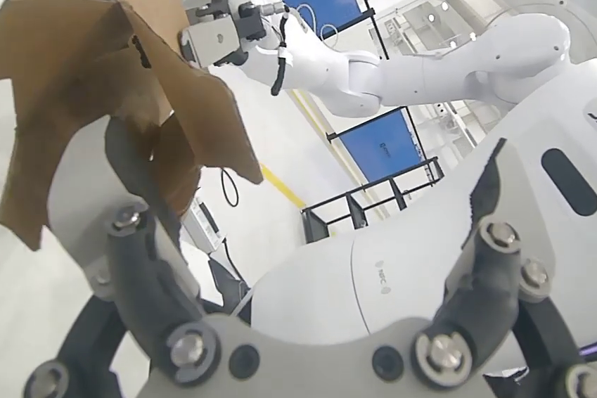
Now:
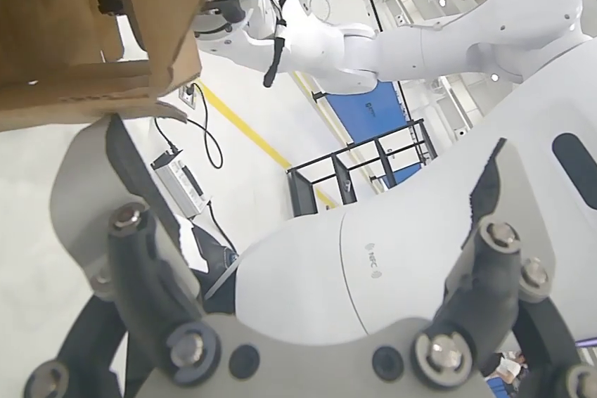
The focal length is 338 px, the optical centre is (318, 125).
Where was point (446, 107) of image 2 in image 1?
[462, 147]
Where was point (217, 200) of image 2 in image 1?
[233, 238]
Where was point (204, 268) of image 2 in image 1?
[219, 302]
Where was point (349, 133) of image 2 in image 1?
[363, 174]
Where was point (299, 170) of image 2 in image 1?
[314, 210]
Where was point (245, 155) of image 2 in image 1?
[260, 194]
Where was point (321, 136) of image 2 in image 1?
[335, 176]
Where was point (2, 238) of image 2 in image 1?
[49, 242]
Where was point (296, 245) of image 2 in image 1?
[309, 266]
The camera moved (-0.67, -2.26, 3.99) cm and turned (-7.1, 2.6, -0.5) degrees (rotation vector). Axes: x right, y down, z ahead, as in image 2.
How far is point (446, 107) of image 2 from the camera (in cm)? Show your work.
In image 1: (462, 147)
Lens distortion: small
Corrected for the turn = (462, 147) rotated by (7.1, -2.6, 0.5) degrees = (444, 106)
Shift in x = 444 − 446 = -2 px, too small to triangulate
Depth by eye ≈ 511.2 cm
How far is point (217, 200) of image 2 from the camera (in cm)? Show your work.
In image 1: (233, 238)
Lens distortion: small
Corrected for the turn = (233, 238) rotated by (7.1, -2.6, 0.5) degrees = (219, 193)
Shift in y = 193 − 200 = -7 px, too small to triangulate
Depth by eye ≈ 162.8 cm
